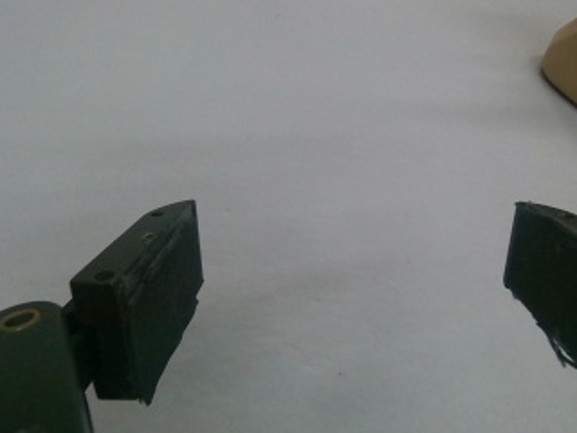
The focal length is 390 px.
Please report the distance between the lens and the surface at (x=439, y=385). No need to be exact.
5 inches
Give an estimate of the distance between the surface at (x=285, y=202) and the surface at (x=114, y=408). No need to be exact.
3 inches
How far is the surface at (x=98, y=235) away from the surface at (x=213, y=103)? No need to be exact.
3 inches
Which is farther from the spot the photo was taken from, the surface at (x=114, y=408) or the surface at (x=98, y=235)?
the surface at (x=98, y=235)
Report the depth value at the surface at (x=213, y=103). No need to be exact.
7 inches
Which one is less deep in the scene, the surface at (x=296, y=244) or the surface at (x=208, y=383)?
the surface at (x=208, y=383)
